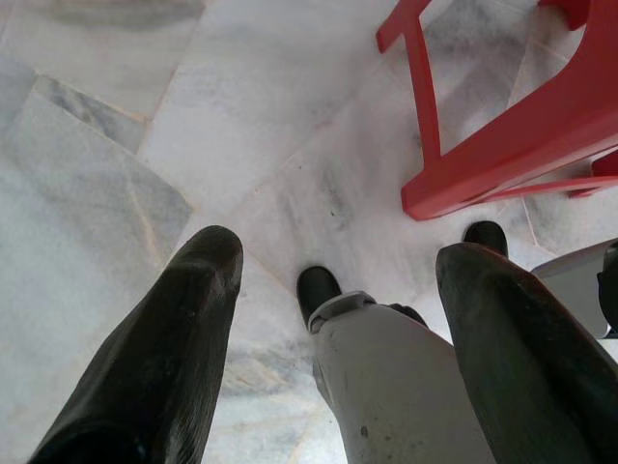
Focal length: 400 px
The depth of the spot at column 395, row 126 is 25.8 inches.
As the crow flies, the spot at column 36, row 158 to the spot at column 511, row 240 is 31.5 inches.
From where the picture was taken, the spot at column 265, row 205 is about 25.4 inches away.
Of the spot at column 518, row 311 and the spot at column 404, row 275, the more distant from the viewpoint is the spot at column 404, row 275.
